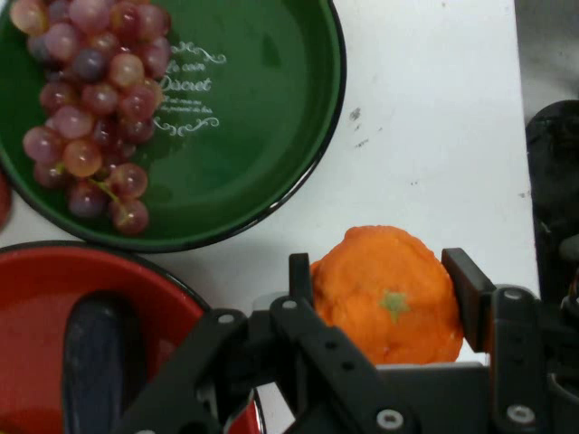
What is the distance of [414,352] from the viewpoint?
0.545 ft

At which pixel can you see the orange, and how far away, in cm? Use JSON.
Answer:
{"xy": [389, 299], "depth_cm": 16.8}

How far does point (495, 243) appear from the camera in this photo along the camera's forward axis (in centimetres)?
34.0

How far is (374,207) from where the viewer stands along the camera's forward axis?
346 mm

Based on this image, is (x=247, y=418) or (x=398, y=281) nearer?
(x=398, y=281)

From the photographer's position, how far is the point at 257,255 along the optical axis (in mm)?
343

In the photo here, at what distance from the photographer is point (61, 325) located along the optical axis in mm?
332

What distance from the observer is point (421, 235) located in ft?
1.122

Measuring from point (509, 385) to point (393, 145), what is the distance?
264 millimetres

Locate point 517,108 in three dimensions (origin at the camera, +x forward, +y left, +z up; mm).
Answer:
(354, -146, 70)

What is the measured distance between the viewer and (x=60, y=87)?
314mm

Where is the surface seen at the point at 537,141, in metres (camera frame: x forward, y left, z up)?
(0.788, -0.354, 0.107)

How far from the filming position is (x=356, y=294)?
0.170m

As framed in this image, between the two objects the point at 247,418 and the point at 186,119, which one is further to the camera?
the point at 186,119

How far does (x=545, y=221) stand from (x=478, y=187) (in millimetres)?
486

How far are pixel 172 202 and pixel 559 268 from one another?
61.1cm

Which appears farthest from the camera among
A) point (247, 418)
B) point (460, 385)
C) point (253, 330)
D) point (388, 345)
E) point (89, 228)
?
point (89, 228)

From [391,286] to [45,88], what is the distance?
0.796ft
